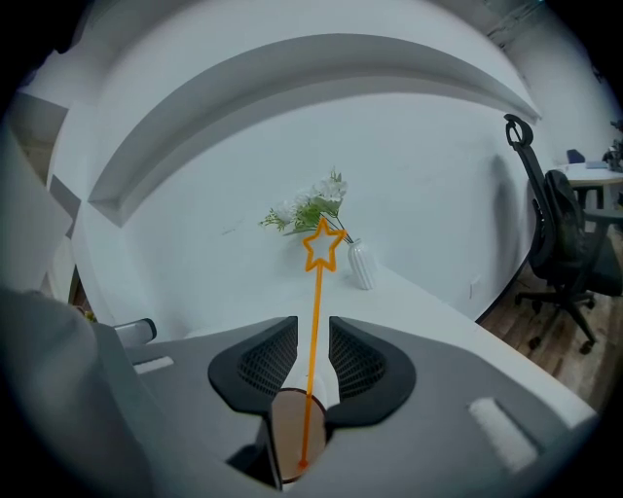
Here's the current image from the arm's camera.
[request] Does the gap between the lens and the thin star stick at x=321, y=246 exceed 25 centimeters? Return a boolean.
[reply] true
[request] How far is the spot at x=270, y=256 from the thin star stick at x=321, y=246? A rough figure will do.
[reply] 16 centimeters
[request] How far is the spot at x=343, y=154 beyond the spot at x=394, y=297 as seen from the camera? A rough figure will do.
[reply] 11 centimeters
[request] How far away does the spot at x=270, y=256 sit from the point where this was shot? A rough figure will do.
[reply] 43 centimeters
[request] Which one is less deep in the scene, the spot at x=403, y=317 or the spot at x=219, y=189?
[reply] the spot at x=403, y=317
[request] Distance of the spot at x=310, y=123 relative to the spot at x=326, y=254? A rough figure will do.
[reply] 41 centimeters
